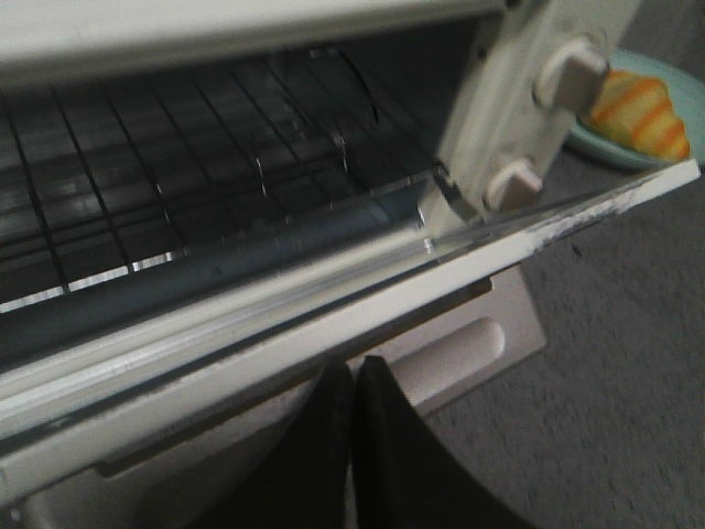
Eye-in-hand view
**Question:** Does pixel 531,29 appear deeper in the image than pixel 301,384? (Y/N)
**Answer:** Y.

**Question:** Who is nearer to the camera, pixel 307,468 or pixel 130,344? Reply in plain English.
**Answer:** Weighing pixel 307,468 against pixel 130,344 for camera distance, the nearer is pixel 307,468.

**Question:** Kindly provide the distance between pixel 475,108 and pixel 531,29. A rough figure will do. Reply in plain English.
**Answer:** The segment joining pixel 475,108 and pixel 531,29 has a length of 2 inches.

